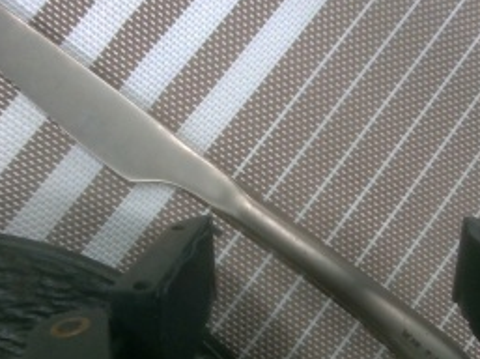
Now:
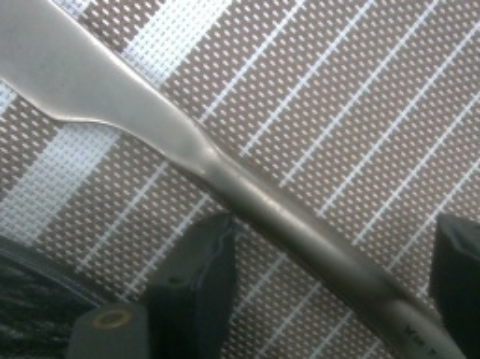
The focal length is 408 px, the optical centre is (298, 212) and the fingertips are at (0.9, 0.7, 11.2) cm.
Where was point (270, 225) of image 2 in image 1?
[288, 253]
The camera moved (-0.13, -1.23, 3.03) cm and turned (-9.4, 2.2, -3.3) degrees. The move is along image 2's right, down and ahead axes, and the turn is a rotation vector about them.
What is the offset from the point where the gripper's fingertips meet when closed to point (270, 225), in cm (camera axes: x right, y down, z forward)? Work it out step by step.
In image 1: (288, 253)
Lens distortion: small
Corrected for the turn = (288, 253) rotated by (9.4, -2.2, 3.3) degrees = (272, 185)
Parallax in y = 185 - 225 = -40 px
Pixels from centre = 185 - 212 = -27 px
Depth = (focal length * move down - pixels from centre * move ahead) / parallax = (408 * (-1.23) - (-27) * 3.03) / (-40) = (-501.84 - (-81.81)) / (-40) = -420.03 / (-40) = 10.5 cm
Right of the camera = (x - centre x) * depth / focal length = (270 - 298) * 10.5 / 408 = -0.7 cm
Down from the camera = (y - centre y) * depth / focal length = (225 - 212) * 10.5 / 408 = 0.3 cm
From the fingertips = (right, down, depth) - fingertips = (-0.7, 0.3, 10.5) - (0.9, 0.7, 11.2) = (-1.6, -0.4, -0.7) cm
Would closing now pinch that exact spot? yes
